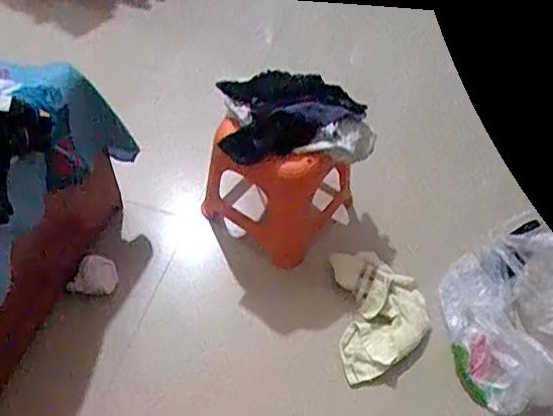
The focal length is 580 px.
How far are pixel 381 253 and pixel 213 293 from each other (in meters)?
0.453

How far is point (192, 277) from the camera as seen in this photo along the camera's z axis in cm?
141.4

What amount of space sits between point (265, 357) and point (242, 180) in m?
0.433

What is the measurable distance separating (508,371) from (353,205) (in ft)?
1.863

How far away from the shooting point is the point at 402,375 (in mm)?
1291

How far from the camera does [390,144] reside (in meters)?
1.572

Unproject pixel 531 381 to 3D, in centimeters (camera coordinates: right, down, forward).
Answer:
(54.4, 37.0, 123.1)

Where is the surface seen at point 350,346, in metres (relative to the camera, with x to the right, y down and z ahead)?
(0.172, 0.321, 1.333)

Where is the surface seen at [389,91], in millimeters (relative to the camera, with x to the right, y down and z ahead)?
(298, -308, 1525)

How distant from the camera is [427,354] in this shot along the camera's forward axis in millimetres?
1302

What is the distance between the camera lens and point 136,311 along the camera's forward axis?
1378mm

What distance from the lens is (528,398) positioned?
1222 millimetres

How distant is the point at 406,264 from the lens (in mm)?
1511

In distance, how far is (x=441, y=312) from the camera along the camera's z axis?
1.344 meters

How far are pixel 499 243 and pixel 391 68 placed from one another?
52.7cm

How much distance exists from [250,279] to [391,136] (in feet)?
1.766

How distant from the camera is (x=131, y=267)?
1.463 m

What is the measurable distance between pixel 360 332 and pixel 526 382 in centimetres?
36.4

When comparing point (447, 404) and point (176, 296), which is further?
point (176, 296)

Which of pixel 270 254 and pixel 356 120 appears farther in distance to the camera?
pixel 270 254

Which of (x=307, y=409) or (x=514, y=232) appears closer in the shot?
(x=307, y=409)
